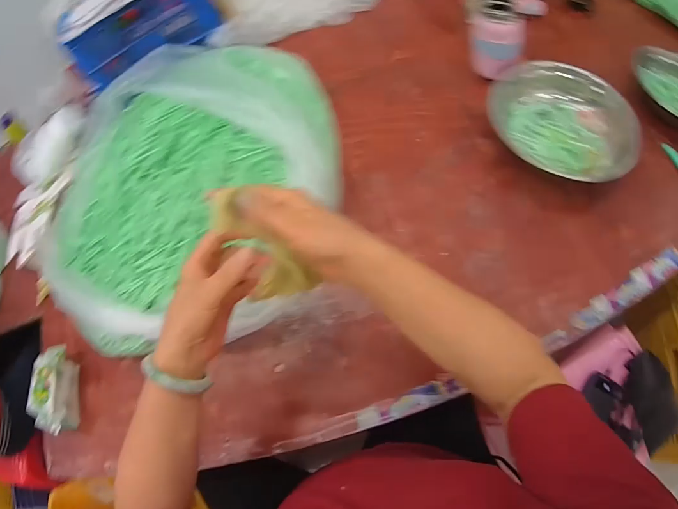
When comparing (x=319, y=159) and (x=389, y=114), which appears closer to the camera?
(x=319, y=159)

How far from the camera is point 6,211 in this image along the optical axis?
1.16 metres

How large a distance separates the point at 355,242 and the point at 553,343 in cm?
30.4

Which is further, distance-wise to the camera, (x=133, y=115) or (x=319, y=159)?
(x=133, y=115)

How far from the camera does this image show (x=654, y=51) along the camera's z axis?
0.51 metres

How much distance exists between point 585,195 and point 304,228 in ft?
1.44

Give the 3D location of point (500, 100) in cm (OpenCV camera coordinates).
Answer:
(24.8, -22.6, 52.4)

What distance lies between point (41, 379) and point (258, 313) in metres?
0.43

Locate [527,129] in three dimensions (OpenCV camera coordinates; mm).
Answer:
(303, -191, 548)

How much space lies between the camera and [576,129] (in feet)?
1.75

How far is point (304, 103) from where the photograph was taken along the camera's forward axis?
645 millimetres

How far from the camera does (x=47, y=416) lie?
0.48 metres

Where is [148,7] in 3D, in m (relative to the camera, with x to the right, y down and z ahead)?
(-0.385, -0.501, 0.613)

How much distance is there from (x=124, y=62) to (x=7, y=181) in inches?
39.39

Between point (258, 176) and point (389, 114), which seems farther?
point (389, 114)

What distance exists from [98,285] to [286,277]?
36.5cm

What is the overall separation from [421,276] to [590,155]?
398mm

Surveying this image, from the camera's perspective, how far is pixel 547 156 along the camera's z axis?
1.706ft

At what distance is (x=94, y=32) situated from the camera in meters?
0.61

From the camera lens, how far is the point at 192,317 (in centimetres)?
32.0

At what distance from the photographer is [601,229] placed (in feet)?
1.58
